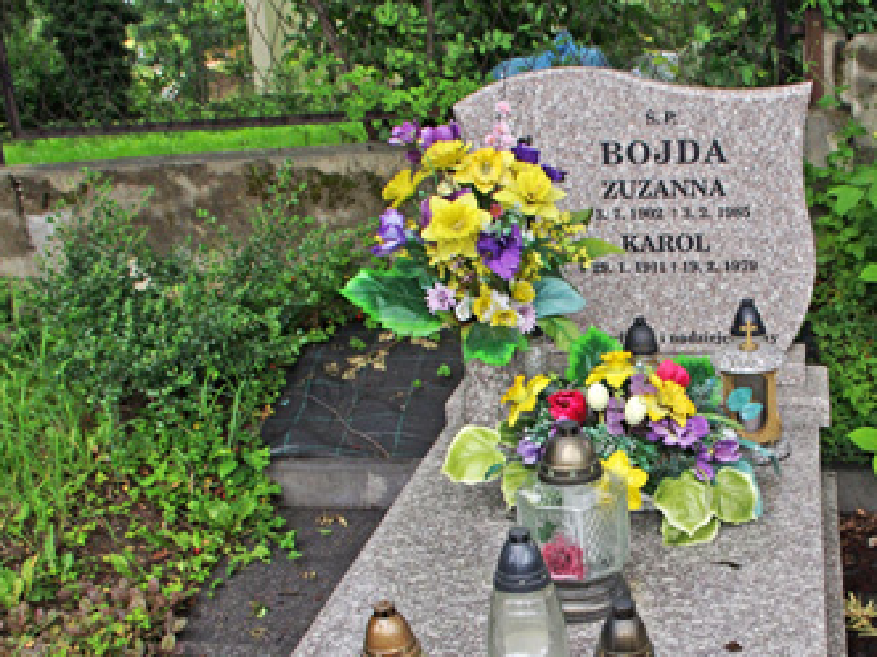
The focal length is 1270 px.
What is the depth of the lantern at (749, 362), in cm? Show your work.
Opposite edges: (746, 297), (750, 442)
True span ≈ 31.1 cm
Apparent span = √((750 - 746)² + (442 - 297)²) = 145 px
Distance from the camera = focal length · true span / apparent span = 1270 · 31.1 / 145 = 272.4 cm
